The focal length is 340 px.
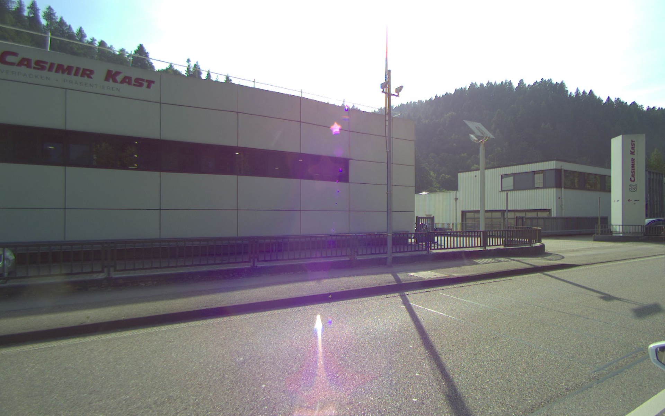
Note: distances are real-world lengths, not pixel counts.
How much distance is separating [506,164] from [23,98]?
113ft

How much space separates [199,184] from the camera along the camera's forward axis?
1424cm

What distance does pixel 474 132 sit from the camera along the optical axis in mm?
12713

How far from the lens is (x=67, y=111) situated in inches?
479

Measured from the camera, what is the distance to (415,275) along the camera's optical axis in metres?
7.21

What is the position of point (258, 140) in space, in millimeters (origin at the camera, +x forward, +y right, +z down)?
(15370, -3457, -3015)

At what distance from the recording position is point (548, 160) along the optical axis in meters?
29.5

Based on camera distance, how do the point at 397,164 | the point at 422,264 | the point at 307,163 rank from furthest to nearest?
the point at 397,164, the point at 307,163, the point at 422,264

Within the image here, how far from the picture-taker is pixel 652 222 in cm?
1978

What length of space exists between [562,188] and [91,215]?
34.1 metres

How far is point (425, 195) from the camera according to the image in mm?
41838

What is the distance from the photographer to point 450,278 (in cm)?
731

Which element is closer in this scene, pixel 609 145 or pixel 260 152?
pixel 260 152

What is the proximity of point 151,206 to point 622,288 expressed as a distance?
1465 cm

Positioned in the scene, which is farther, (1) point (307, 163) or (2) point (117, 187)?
(1) point (307, 163)

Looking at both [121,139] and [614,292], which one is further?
[121,139]

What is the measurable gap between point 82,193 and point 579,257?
17.1 m

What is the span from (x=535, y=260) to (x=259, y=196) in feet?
35.9

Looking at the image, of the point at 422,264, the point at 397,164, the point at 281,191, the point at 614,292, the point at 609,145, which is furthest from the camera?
the point at 609,145

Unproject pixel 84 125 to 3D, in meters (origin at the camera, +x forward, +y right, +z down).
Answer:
(12.41, -9.12, -2.96)

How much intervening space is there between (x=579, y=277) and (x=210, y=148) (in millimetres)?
13668

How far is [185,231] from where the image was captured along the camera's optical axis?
1400 centimetres

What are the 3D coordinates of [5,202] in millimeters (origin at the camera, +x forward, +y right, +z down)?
(11312, -10925, -255)
